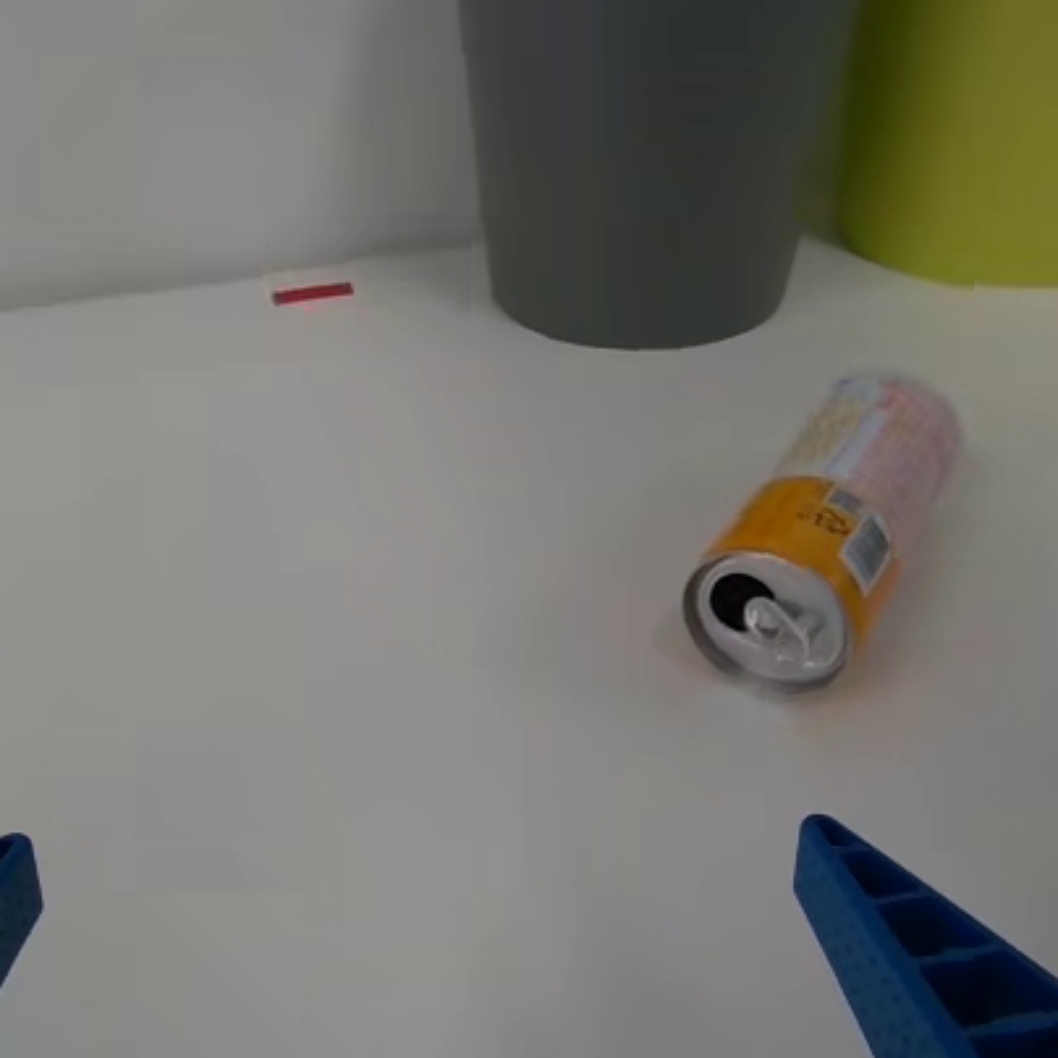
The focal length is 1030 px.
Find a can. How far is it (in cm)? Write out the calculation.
Position in the image: (810, 566)
Edges: (765, 488), (900, 578)
Apparent size = sqrt((900 - 765)^2 + (578 - 488)^2) = 162 px
True size: about 4.8 cm
Distance = focal length * true size / apparent size = 1030 * 4.8 / 162 = 30.5 cm
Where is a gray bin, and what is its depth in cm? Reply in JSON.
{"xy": [653, 37], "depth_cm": 41.5}
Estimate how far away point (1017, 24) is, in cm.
46.8
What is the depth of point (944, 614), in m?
0.340
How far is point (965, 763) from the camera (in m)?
0.289
